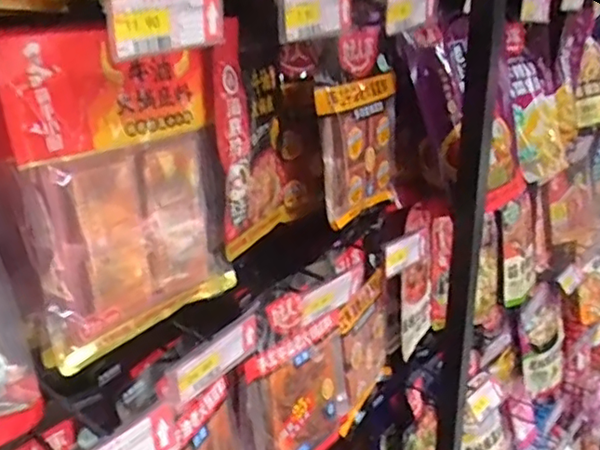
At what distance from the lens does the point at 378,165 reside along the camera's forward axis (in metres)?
0.77

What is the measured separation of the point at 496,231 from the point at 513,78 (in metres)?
0.30

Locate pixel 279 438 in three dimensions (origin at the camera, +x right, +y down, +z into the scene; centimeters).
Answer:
(-2.4, 25.1, 70.6)

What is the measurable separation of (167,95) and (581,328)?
1470 millimetres

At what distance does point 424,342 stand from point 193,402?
0.65 m

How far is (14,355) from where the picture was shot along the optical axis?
42.1 cm

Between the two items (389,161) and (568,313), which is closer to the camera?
(389,161)

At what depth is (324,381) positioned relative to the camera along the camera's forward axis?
767mm

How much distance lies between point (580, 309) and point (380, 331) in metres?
0.92

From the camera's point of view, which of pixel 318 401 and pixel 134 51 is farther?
pixel 318 401

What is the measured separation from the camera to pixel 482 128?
28.77 inches

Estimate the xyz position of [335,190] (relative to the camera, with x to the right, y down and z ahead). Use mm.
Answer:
(42, -42, 724)

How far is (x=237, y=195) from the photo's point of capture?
602 millimetres

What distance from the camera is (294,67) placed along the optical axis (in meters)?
0.76

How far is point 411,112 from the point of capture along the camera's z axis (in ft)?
2.64

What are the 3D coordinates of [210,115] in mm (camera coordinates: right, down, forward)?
(-82, -100, 552)

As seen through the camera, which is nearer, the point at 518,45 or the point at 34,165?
the point at 34,165

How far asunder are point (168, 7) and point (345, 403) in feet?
1.90

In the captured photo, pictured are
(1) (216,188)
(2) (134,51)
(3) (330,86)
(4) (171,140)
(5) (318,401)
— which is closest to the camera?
(2) (134,51)

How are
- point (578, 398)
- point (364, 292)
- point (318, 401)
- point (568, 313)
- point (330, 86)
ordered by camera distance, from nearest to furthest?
1. point (330, 86)
2. point (318, 401)
3. point (364, 292)
4. point (568, 313)
5. point (578, 398)

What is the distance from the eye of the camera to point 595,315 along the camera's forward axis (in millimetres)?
1625

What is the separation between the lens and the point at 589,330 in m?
1.65

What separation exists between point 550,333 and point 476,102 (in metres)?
0.82
